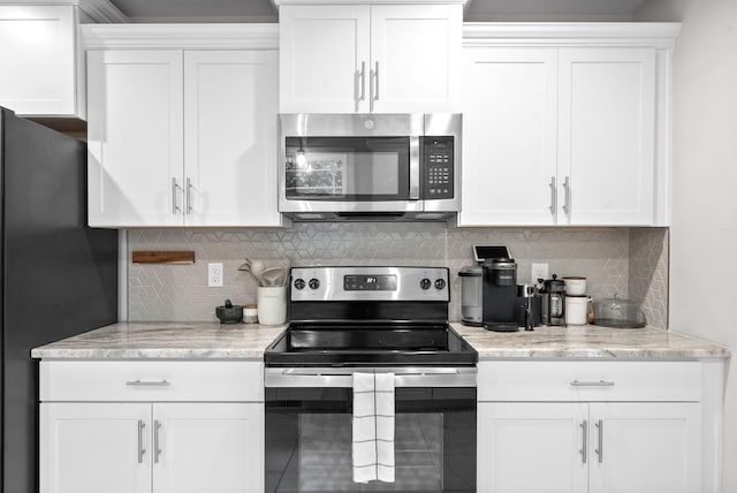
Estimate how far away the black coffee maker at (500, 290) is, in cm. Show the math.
Endpoints: (499, 258), (501, 331)
Physical span: about 33.6 cm
Span in the image = sqrt((501 - 499)^2 + (331 - 258)^2) = 73 px
Focal length: about 500 px
Distance from the camera = focal length * physical span / span in the image = 500 * 33.6 / 73 = 230.1 cm
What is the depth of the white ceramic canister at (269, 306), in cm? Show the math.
Endpoints: (272, 286), (271, 325)
Physical span: about 19.1 cm
Span in the image = sqrt((272 - 271)^2 + (325 - 286)^2) = 39 px
Distance from the camera = focal length * physical span / span in the image = 500 * 19.1 / 39 = 244.9 cm
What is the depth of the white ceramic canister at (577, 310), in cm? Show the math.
Endpoints: (577, 296), (577, 325)
Physical span: about 14.4 cm
Span in the image = 325 - 296 = 29 px
Distance from the camera = focal length * physical span / span in the image = 500 * 14.4 / 29 = 248.3 cm
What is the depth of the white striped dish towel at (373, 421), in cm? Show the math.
Endpoints: (373, 373), (373, 481)
Physical span: about 39.3 cm
Span in the image = 481 - 373 = 108 px
Distance from the camera = focal length * physical span / span in the image = 500 * 39.3 / 108 = 181.9 cm
